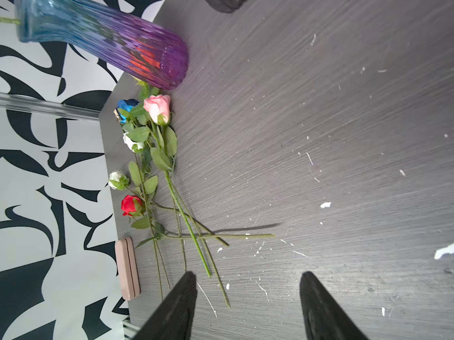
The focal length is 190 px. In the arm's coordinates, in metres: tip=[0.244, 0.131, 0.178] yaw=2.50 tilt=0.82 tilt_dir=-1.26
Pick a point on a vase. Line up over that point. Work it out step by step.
Vase: pixel (133, 44)
Where the gripper would land: (343, 214)
Offset right in the image ≈ -0.279 m
Offset up in the image ≈ 0.235 m
Image right, in the arm's axes = (cos(yaw), sin(yaw)) = (cos(2.50), sin(2.50)) = (-0.801, 0.598)
Image up, in the arm's axes = (-sin(yaw), cos(yaw)) = (-0.598, -0.801)
Move = offset right × image right + offset up × image up = -0.279 × (-0.801, 0.598) + 0.235 × (-0.598, -0.801) = (0.083, -0.355) m
Goal = tip + move = (0.244, 0.131) + (0.083, -0.355) = (0.327, -0.224) m
Length of the move = √(0.083² + (-0.355)²) = 0.365 m
Lined up to begin with (within 0.02 m)? 0.365 ≥ 0.02, so no
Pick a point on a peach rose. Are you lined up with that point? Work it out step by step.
Peach rose: pixel (158, 103)
Where the gripper would land: (343, 214)
Offset right in the image ≈ -0.347 m
Offset up in the image ≈ 0.176 m
Image right, in the arm's axes = (cos(yaw), sin(yaw)) = (cos(2.50), sin(2.50)) = (-0.801, 0.598)
Image up, in the arm's axes = (-sin(yaw), cos(yaw)) = (-0.598, -0.801)
Move = offset right × image right + offset up × image up = -0.347 × (-0.801, 0.598) + 0.176 × (-0.598, -0.801) = (0.173, -0.348) m
Goal = tip + move = (0.244, 0.131) + (0.173, -0.348) = (0.417, -0.217) m
Length of the move = √(0.173² + (-0.348)²) = 0.389 m
Lined up (within 0.02 m)? 0.389 ≥ 0.02, so no
